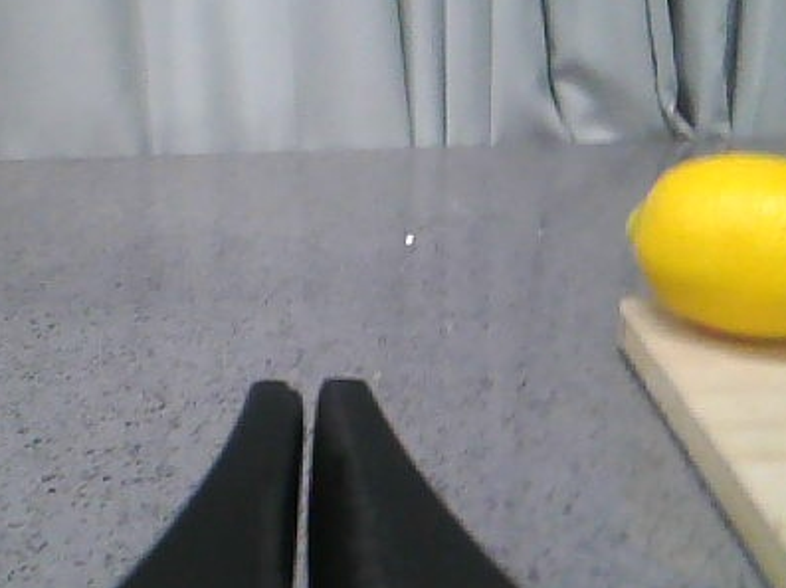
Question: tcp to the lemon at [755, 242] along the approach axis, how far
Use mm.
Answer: 204 millimeters

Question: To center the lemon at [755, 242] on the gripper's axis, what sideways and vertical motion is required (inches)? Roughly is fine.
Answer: 6 inches right, then 3 inches down

